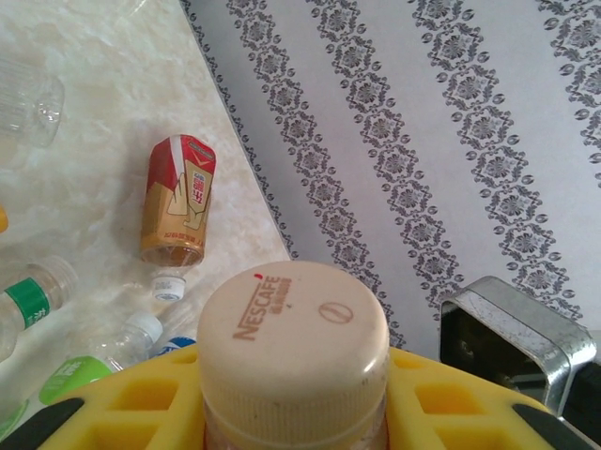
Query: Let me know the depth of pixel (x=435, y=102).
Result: 21.1in from the camera.
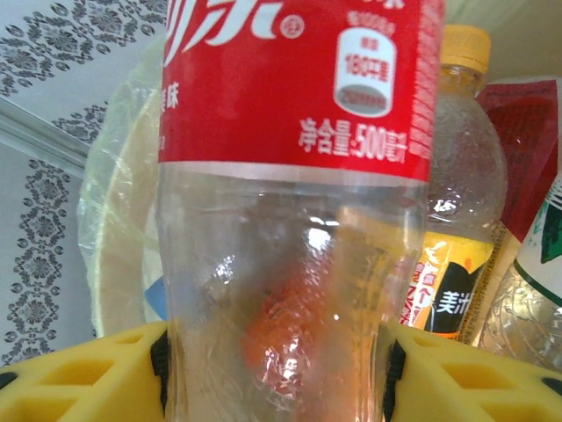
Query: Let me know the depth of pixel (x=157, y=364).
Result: 3.1in from the camera.
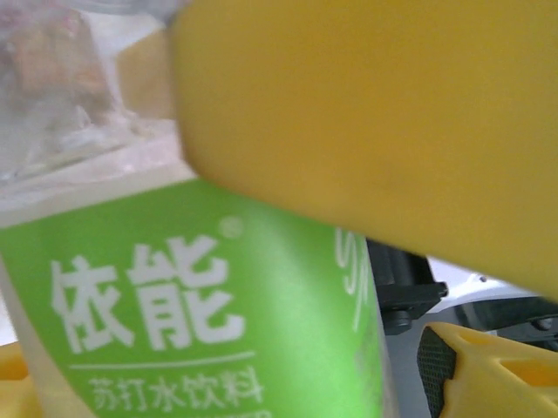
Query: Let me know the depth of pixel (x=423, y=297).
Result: 11.3in from the camera.
